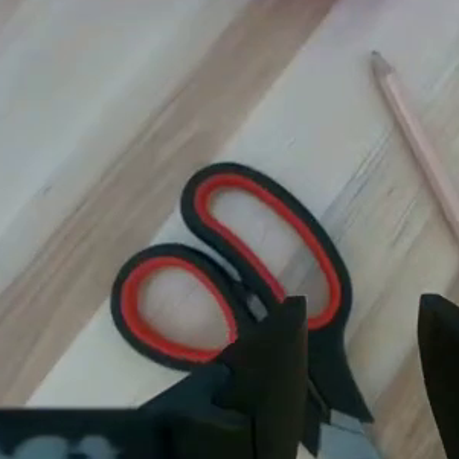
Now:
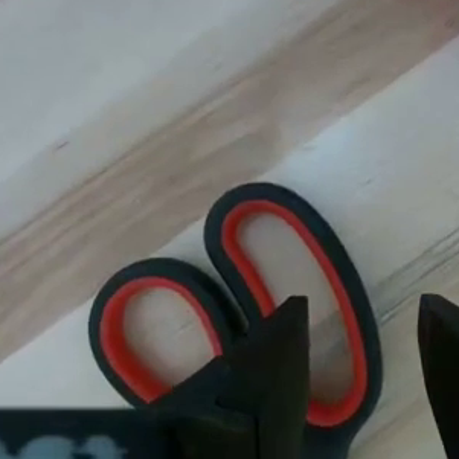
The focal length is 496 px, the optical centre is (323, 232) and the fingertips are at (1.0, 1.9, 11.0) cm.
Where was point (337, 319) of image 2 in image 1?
[306, 250]
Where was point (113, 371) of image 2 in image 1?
[143, 344]
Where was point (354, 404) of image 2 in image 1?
[335, 307]
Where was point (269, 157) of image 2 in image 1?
[213, 147]
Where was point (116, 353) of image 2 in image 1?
[141, 330]
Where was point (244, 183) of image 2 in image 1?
[201, 169]
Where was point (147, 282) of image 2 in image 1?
[150, 266]
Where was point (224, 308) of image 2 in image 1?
[218, 267]
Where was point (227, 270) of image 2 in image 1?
[210, 237]
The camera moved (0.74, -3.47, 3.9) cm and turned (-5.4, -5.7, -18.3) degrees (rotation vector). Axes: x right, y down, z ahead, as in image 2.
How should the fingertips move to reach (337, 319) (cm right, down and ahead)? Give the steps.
In image 1: (306, 250)
Lens distortion: small
With the camera's turn undone = (306, 250) rotated by (5.4, 5.7, 18.3) degrees = (357, 206)
Shift in y = 206 − 319 = -113 px
Pixels from centre = 206 − 232 = -26 px
Depth = (focal length × move down − pixels from centre × move ahead) ÷ shift = (496 × (-3.47) − (-26) × 3.9) ÷ (-113) = (-1721.12 − (-101.4)) ÷ (-113) = -1619.72 ÷ (-113) = 14.3 cm
Right of the camera = (x − centre x) × depth ÷ focal length = (337 − 323) × 14.3 ÷ 496 = 0.4 cm
Down from the camera = (y − centre y) × depth ÷ focal length = (319 − 232) × 14.3 ÷ 496 = 2.5 cm
From the fingertips = (right, down, depth) − fingertips = (0.4, 2.5, 14.3) − (1.0, 1.9, 11.0) = (-0.6, 0.6, 3.3) cm
Would the fingertips close on that exact spot? no
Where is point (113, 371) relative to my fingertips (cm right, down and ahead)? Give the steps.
In image 1: (143, 344)
Lens distortion: small
With the camera's turn undone = (143, 344) rotated by (5.4, 5.7, 18.3) degrees = (181, 242)
Shift in y = 242 − 371 = -129 px
Pixels from centre = 242 − 232 = 10 px
Depth = (focal length × move down − pixels from centre × move ahead) ÷ shift = (496 × (-3.47) − 10 × 3.9) ÷ (-129) = (-1721.12 − 39) ÷ (-129) = -1760.12 ÷ (-129) = 13.6 cm
Right of the camera = (x − centre x) × depth ÷ focal length = (113 − 323) × 13.6 ÷ 496 = -5.8 cm
Down from the camera = (y − centre y) × depth ÷ focal length = (371 − 232) × 13.6 ÷ 496 = 3.8 cm
From the fingertips = (right, down, depth) − fingertips = (-5.8, 3.8, 13.6) − (1.0, 1.9, 11.0) = (-6.8, 1.9, 2.6) cm
Would the fingertips close on that exact spot? no
